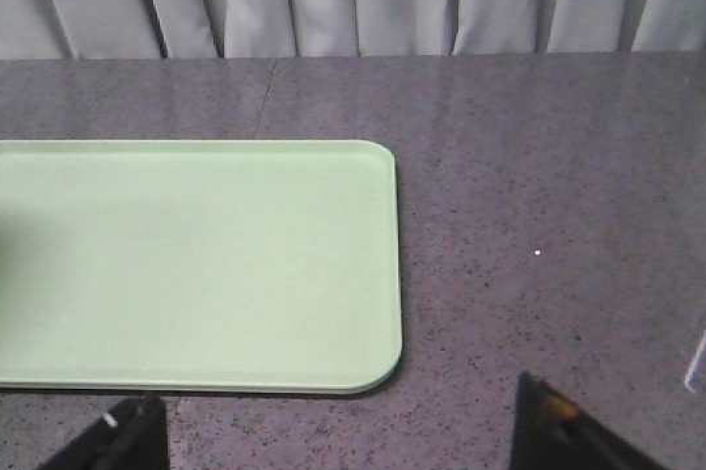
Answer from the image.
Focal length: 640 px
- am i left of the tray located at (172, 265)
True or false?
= false
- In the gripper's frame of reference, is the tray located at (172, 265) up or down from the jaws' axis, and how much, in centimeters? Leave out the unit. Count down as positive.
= 9.1
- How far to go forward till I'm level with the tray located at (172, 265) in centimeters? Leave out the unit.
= 32.7
